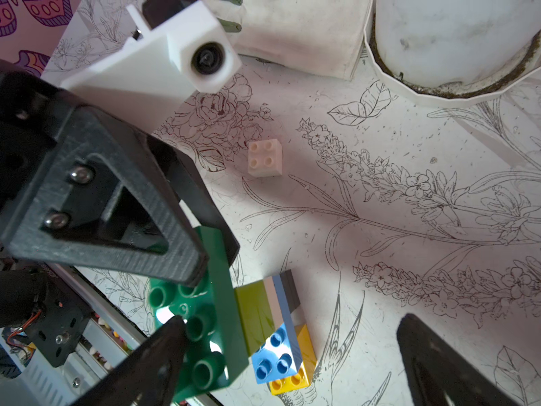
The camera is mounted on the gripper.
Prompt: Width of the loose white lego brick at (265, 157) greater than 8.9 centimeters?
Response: Nope

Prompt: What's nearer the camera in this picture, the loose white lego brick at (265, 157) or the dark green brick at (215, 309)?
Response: dark green brick

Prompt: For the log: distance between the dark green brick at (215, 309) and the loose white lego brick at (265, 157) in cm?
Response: 16

